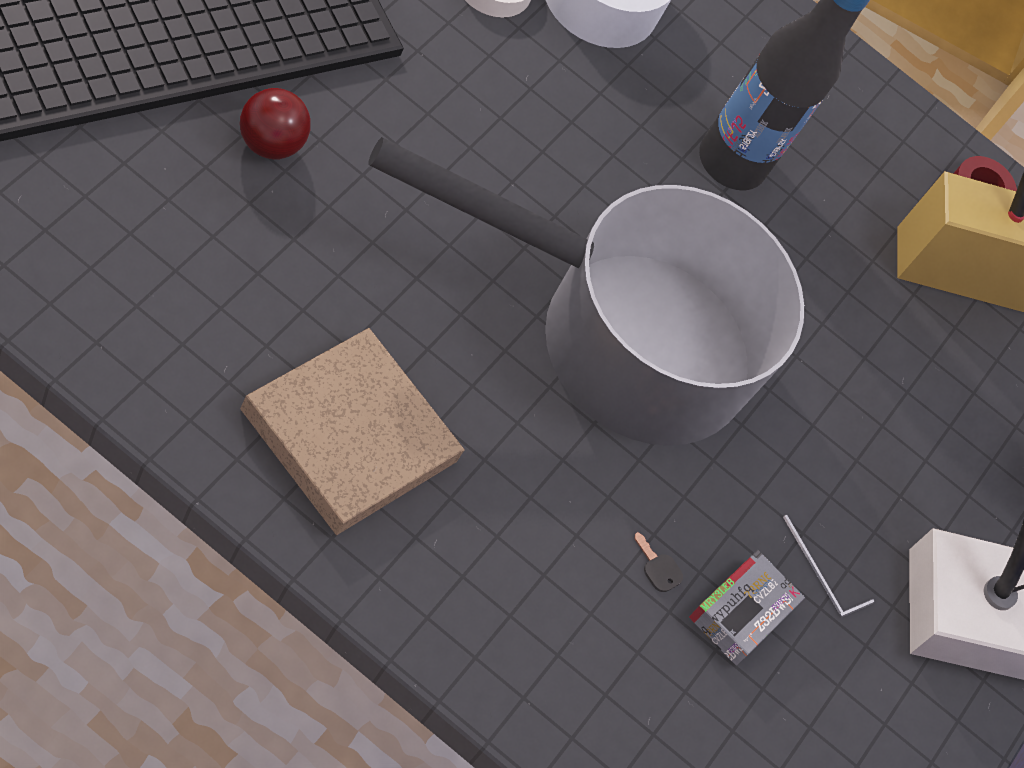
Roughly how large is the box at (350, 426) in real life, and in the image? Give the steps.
Physical size ≈ 11.6 cm
Opposite edges: (303, 364), (402, 494)
Size in the image = √((402 - 303)² + (494 - 364)²) = 163 px
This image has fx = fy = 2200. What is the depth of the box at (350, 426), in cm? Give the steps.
Depth = focal length · physical size / size in the image = 2200 · 11.6 / 163 = 156.6 cm
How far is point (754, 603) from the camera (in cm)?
155.7
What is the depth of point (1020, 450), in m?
1.73
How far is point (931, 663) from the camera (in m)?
1.61
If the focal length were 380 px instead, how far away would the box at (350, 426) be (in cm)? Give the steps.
Depth = focal length · physical size / size in the image = 380 · 11.6 / 163 = 27.0 cm
